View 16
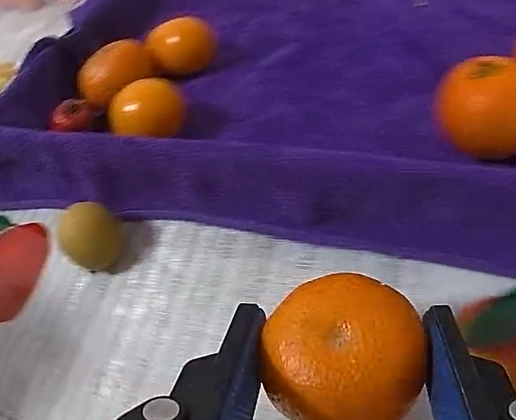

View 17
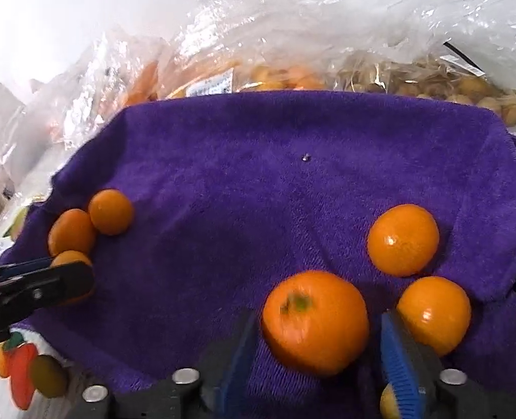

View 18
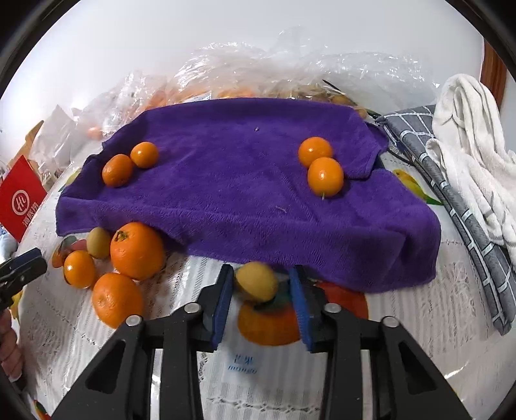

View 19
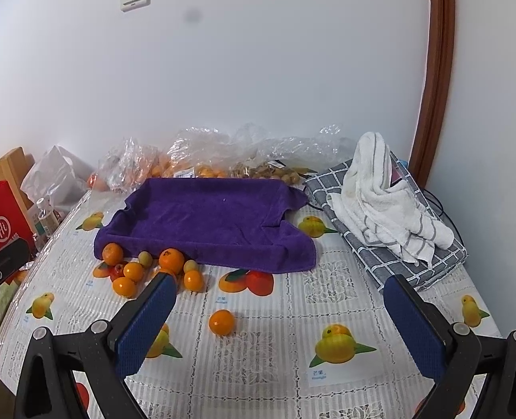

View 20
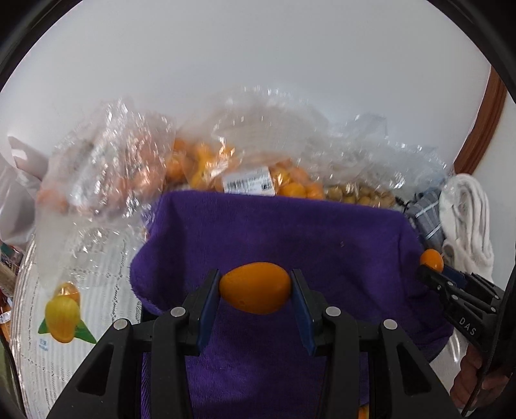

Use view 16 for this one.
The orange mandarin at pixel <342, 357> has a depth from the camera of 4 inches.
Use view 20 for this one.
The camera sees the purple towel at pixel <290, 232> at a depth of 9 inches.
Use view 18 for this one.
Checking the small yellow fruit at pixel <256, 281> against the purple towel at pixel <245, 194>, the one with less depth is the small yellow fruit.
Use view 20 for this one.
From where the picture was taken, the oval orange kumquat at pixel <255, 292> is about 4 inches away.
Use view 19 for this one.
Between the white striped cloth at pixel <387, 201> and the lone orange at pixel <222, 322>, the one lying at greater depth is the white striped cloth.
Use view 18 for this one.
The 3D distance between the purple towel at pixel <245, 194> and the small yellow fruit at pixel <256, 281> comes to 3 inches.
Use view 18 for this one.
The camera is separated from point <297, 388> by 3 inches.
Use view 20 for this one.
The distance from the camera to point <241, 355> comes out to 5 inches.
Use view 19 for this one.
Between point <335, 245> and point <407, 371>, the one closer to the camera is point <407, 371>.
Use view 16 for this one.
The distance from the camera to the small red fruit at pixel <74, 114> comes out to 9 inches.
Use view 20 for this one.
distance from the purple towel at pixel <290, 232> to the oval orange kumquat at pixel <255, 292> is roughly 5 inches
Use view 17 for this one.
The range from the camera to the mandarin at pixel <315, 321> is 4 inches.
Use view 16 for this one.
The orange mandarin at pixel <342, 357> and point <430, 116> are 5 inches apart.
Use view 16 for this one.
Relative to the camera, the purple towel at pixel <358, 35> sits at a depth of 10 inches.
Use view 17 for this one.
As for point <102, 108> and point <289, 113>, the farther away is point <102, 108>.
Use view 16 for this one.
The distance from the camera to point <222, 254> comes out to 7 inches.
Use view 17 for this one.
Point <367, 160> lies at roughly 8 inches from the camera.
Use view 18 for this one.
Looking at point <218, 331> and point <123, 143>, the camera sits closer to point <218, 331>.
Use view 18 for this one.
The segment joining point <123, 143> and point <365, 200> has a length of 12 inches.
